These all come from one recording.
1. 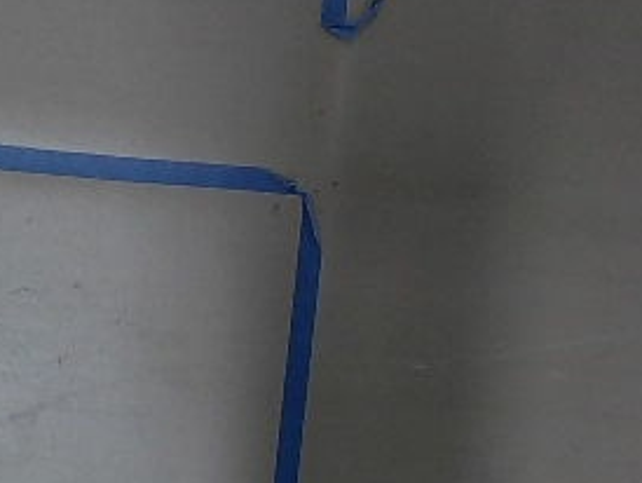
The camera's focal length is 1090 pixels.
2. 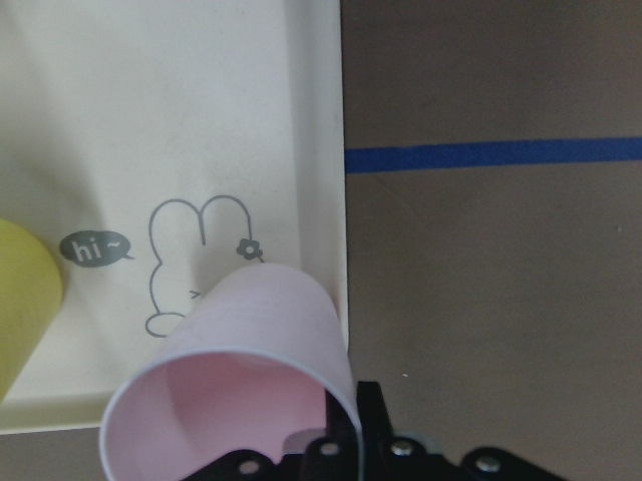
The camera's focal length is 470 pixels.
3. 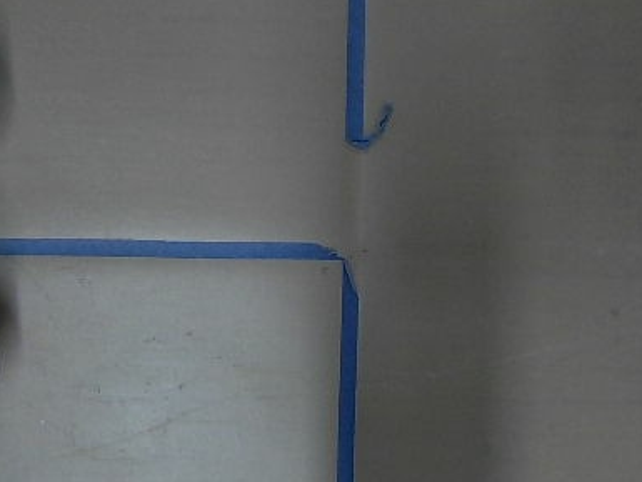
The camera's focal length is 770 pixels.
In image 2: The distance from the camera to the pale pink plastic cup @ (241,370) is eight inches.
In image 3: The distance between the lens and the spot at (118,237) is eighteen inches.
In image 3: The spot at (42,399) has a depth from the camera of eighteen inches.
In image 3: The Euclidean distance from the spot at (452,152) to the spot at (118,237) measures eight inches.
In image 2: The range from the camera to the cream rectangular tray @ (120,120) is seven inches.
